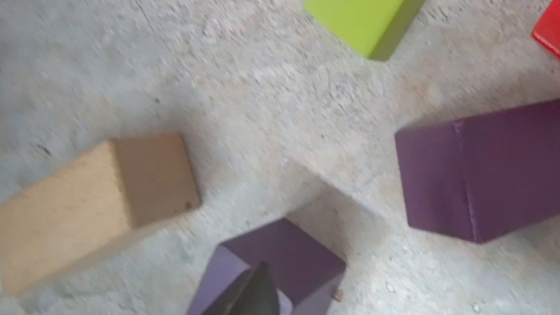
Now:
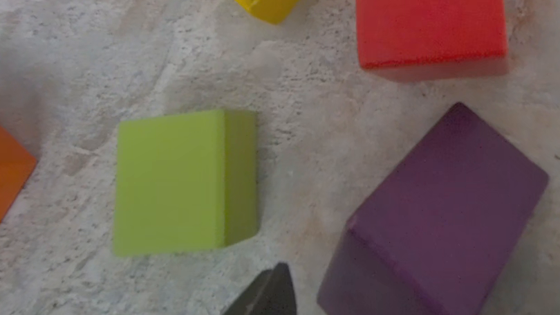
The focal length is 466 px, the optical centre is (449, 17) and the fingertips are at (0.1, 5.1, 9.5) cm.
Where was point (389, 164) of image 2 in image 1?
[497, 99]
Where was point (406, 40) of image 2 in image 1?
out of view
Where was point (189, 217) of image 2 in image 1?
[356, 22]
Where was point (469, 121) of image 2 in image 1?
out of view
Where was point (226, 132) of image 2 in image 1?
out of view
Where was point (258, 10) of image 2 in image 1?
out of view
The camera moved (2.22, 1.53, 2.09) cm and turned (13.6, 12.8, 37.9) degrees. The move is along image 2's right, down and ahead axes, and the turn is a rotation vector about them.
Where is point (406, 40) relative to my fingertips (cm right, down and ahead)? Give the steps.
Same point in image 1: out of view, so can't triangulate
Depth ≈ 9.4 cm
Right of the camera = (x - centre x) · depth / focal length = (406 - 449) · 9.4 / 466 = -0.9 cm
Down from the camera = (y - centre y) · depth / focal length = (40 - 17) · 9.4 / 466 = 0.5 cm
From the fingertips = (right, down, depth) - fingertips = (-0.9, 0.5, 9.4) - (0.1, 5.1, 9.5) = (-1.0, -4.6, -0.1) cm
If I closed now, would that point be between the fingertips? no
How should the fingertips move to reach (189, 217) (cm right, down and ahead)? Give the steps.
Same point in image 1: (356, 22)
Lens distortion: small
With the camera's turn undone = (356, 22) rotated by (-13.6, -12.8, -37.9) degrees = (305, 231)
Shift in x = 305 - 189 = 116 px
Pixels from centre = 305 - 449 = -144 px
Depth = (focal length · move right - pixels from centre · move ahead) / shift = (466 · 2.22 - (-144) · 2.09) / 116 = (1034.52 - (-300.96)) / 116 = 1335.48 / 116 = 11.5 cm
Right of the camera ≈ -6.4 cm
Down from the camera ≈ 4.6 cm
From the fingertips = (right, down, depth) - fingertips = (-6.4, 4.6, 11.5) - (0.1, 5.1, 9.5) = (-6.5, -0.5, 2.0) cm
If I closed now, would that point be between the fingertips? no
